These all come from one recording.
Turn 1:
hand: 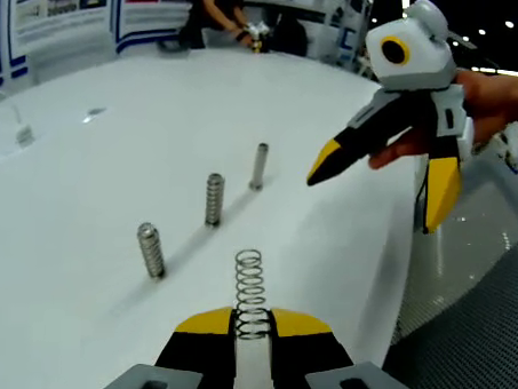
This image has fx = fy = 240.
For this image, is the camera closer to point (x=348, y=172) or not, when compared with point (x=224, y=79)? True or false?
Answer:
True
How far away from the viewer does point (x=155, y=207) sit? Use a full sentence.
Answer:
Measured from the camera, point (x=155, y=207) is 243 mm away.
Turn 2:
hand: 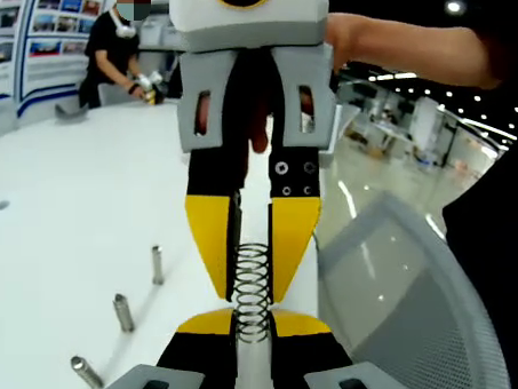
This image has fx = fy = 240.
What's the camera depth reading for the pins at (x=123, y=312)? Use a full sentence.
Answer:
The picture puts the pins at (x=123, y=312) at a depth of 188 mm.
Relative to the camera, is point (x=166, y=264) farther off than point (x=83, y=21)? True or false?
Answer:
False
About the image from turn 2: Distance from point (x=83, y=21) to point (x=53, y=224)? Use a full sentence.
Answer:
The segment joining point (x=53, y=224) and point (x=83, y=21) has a length of 2545 mm.
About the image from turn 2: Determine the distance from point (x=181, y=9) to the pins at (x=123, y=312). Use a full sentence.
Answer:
In the real scene, point (x=181, y=9) and the pins at (x=123, y=312) are separated by 245 mm, point to point.
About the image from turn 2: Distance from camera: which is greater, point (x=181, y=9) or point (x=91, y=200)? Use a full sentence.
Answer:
Given point (x=181, y=9) and point (x=91, y=200), the farther one from the lens is point (x=91, y=200).
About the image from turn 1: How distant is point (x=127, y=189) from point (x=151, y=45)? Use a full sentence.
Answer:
Measured in 3D, the distance from point (x=151, y=45) to point (x=127, y=189) is 2431 mm.
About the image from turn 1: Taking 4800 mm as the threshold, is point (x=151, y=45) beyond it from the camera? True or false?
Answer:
False
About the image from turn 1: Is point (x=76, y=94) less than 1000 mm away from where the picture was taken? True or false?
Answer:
True
